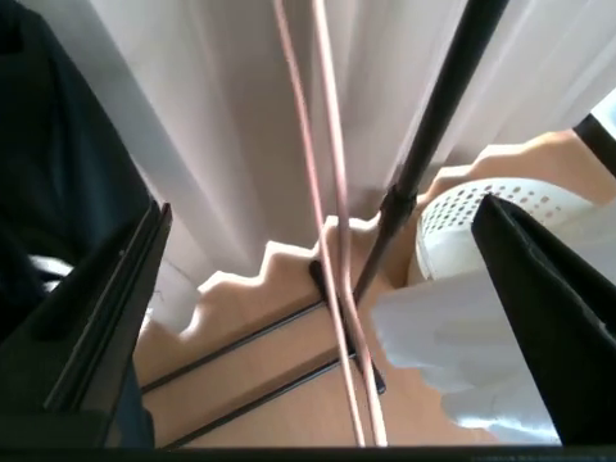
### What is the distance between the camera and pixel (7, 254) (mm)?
264

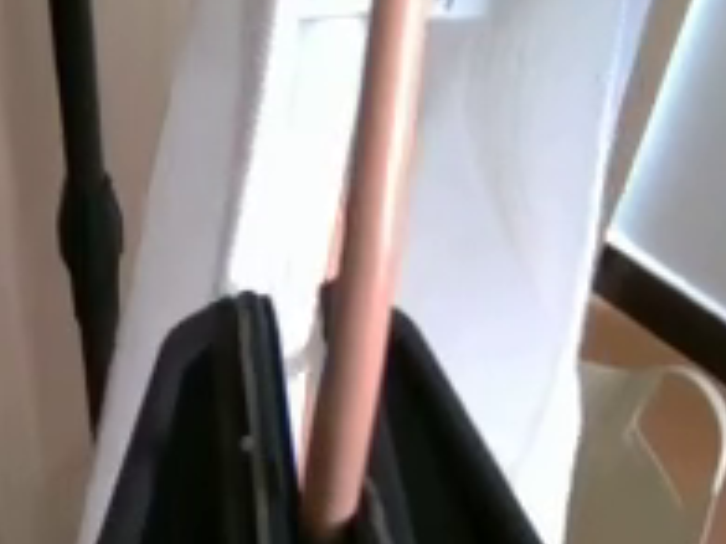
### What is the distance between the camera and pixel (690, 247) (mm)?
1660

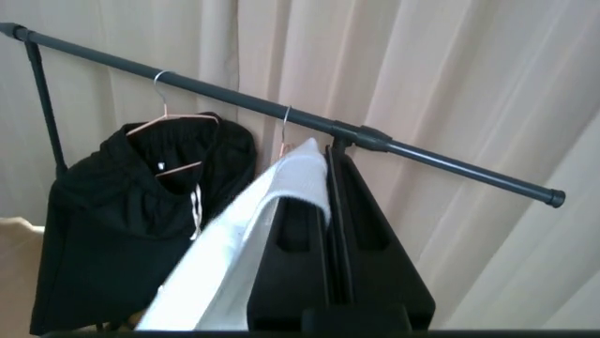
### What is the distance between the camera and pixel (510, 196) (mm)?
672

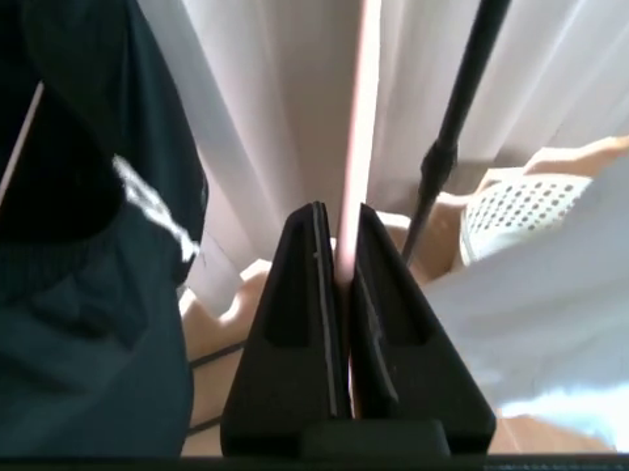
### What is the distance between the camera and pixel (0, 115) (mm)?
278

